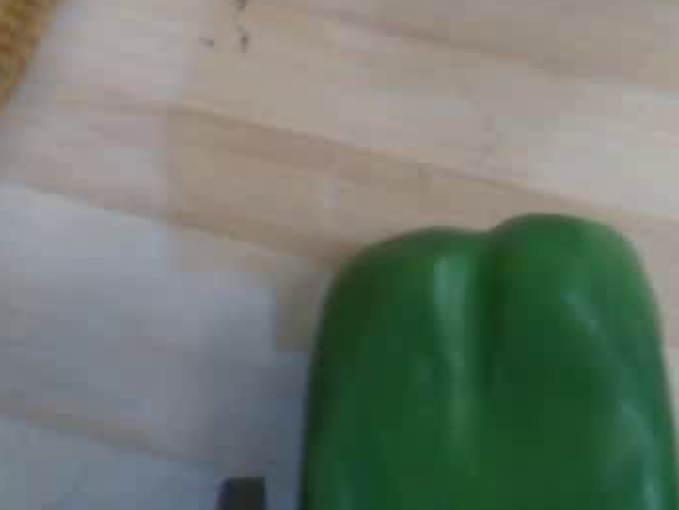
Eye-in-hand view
pixel (91, 61) camera range (centimeters) = 24.4
estimated depth of pixel (314, 104) (centimeters) = 24.0
direct distance pixel (654, 161)–pixel (91, 61) (centimeters) = 11.4
depth to pixel (562, 483) (centimeters) = 19.0
